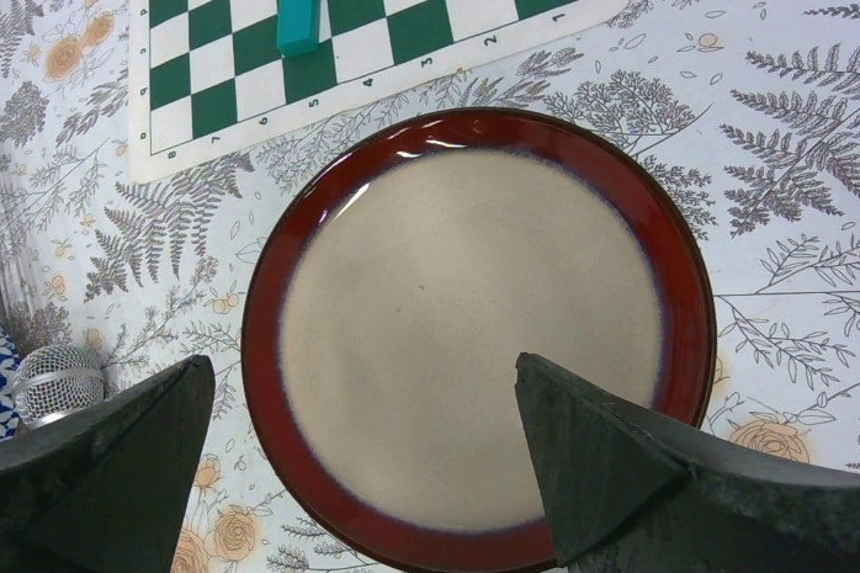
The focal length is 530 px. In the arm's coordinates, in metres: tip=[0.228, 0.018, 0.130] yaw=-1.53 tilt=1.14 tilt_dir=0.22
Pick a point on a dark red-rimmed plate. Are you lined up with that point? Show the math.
Dark red-rimmed plate: pixel (479, 333)
Spot straight below the gripper: (448, 389)
Gap right in the image ≈ 0.016 m
Gap up in the image ≈ 0.024 m
Image right, in the arm's axes = (cos(yaw), sin(yaw)) = (cos(-1.53), sin(-1.53)) = (0.041, -0.999)
Image up, in the arm's axes = (-sin(yaw), cos(yaw)) = (0.999, 0.041)
Move = gap right · image right + gap up · image up = 0.016 · (0.041, -0.999) + 0.024 · (0.999, 0.041) = (0.025, -0.015) m
Target = tip + move = (0.228, 0.018) + (0.025, -0.015) = (0.253, 0.003) m
Distance to move = √(0.025² + (-0.015)²) = 0.029 m
Lined up (within 0.02 m)? 0.029 ≥ 0.02, so no
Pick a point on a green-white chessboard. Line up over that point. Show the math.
Green-white chessboard: pixel (208, 74)
Spot straight below the gripper: (448, 389)
Gap right in the image ≈ -0.169 m
Gap up in the image ≈ 0.227 m
Image right, in the arm's axes = (cos(yaw), sin(yaw)) = (cos(-1.53), sin(-1.53)) = (0.041, -0.999)
Image up, in the arm's axes = (-sin(yaw), cos(yaw)) = (0.999, 0.041)
Move = gap right · image right + gap up · image up = -0.169 · (0.041, -0.999) + 0.227 · (0.999, 0.041) = (0.220, 0.178) m
Target = tip + move = (0.228, 0.018) + (0.220, 0.178) = (0.448, 0.196) m
Distance to move = √(0.220² + 0.178²) = 0.283 m
Lined up before the move (within 0.02 m)? 0.283 ≥ 0.02, so no
